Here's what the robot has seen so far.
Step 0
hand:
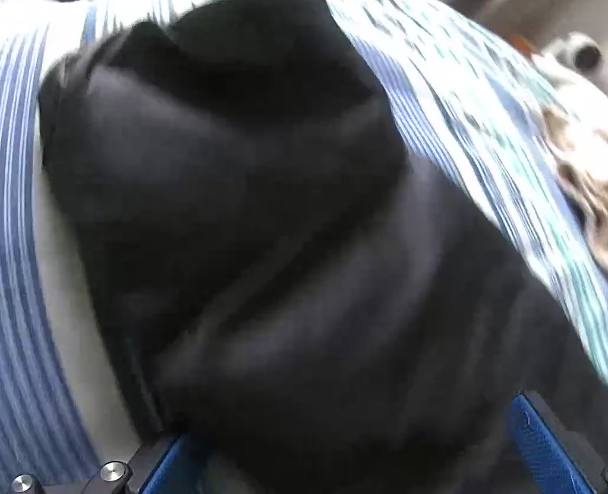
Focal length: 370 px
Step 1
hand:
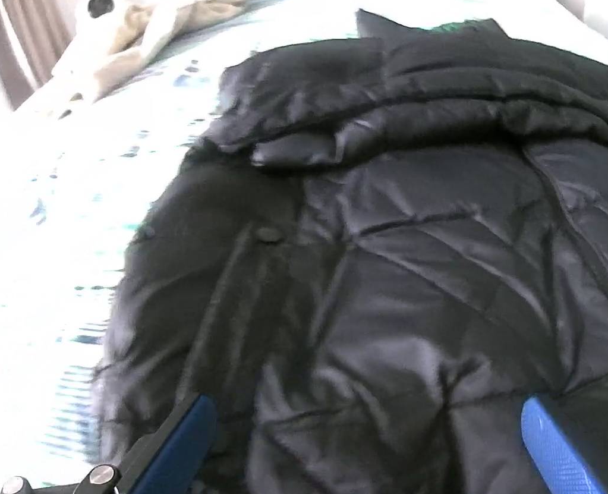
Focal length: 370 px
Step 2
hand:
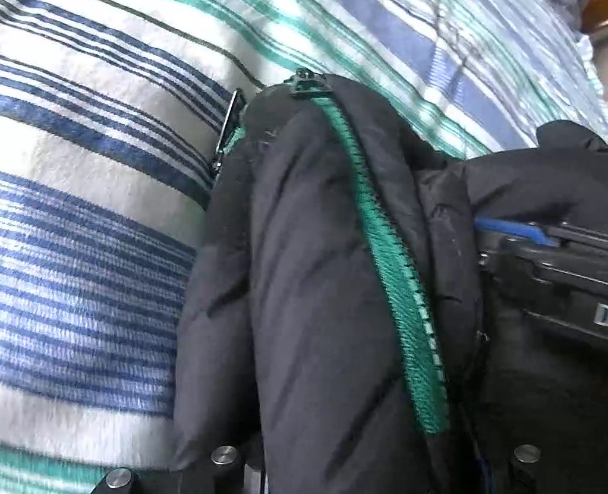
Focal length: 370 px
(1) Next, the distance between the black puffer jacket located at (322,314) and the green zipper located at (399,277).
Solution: roughly 2.3cm
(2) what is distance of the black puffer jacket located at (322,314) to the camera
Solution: The depth is 8.5cm.
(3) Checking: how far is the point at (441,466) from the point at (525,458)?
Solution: Estimated: 2.1cm.
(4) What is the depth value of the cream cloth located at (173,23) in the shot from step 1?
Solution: The camera is 56.5cm from the cream cloth located at (173,23) in the shot from step 1.
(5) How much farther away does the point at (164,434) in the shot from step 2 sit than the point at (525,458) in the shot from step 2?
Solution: That's about 3.9cm.
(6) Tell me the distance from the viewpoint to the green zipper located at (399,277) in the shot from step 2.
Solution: It's roughly 9.2cm from the lens.
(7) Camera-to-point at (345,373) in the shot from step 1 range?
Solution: It's about 13.3cm away.
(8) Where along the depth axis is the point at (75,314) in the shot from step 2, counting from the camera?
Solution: Looks like 9.9cm.
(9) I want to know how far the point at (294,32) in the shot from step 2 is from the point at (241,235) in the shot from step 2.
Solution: I get 13.7cm.
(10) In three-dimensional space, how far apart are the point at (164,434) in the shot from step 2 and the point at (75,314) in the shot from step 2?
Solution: Straight line: 4.8cm.
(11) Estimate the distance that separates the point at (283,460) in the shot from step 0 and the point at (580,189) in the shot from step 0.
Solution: Just about 34.8cm.
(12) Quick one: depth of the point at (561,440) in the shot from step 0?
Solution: 6.7cm or so.
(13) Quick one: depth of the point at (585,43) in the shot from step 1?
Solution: Roughly 48.5cm.
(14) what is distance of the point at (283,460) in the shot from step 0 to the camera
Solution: It's roughly 9.2cm from the lens.
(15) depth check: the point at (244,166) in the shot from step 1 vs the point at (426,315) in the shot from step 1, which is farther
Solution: My answer is the point at (244,166) in the shot from step 1.
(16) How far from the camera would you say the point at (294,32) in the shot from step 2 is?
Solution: 18.1cm from the camera.
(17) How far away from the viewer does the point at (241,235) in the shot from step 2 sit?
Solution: Maybe 11.0cm.
